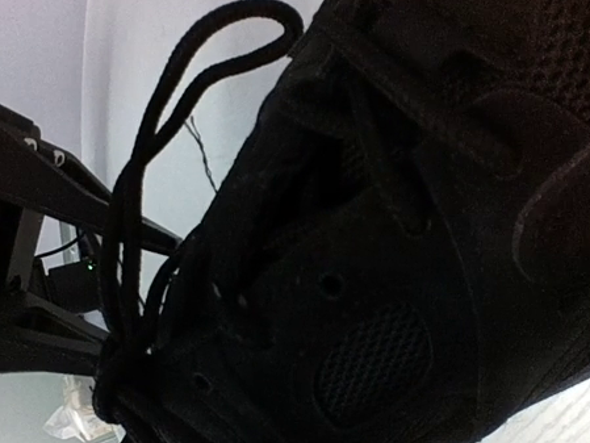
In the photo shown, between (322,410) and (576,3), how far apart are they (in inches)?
3.06

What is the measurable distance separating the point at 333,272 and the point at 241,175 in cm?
2.5

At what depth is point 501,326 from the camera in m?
0.059

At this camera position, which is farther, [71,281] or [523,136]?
[71,281]

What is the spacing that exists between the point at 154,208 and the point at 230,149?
0.468 ft

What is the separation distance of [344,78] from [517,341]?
47mm

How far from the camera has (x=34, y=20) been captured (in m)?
0.446

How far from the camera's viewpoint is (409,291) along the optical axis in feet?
0.212

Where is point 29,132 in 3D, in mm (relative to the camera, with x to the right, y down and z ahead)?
(-110, -39, 164)

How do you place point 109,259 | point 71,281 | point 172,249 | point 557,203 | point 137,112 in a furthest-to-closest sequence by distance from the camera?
point 71,281
point 137,112
point 172,249
point 109,259
point 557,203

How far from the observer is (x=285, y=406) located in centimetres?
8.3

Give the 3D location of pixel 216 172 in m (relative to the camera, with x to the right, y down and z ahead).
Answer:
(-0.046, -0.029, 0.262)

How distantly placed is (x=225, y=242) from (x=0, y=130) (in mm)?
93

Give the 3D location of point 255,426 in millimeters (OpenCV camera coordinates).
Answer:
(-9, 43, 88)

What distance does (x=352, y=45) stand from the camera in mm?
62

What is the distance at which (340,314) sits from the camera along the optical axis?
70 millimetres

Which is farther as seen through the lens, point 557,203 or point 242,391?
point 242,391

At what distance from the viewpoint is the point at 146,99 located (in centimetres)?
33.9

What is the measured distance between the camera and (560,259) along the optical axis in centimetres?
5.3

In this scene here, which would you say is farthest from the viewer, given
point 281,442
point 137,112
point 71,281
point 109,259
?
point 71,281

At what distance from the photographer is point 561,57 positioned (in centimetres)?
4.5

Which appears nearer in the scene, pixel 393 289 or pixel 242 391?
pixel 393 289

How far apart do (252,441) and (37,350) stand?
82 mm
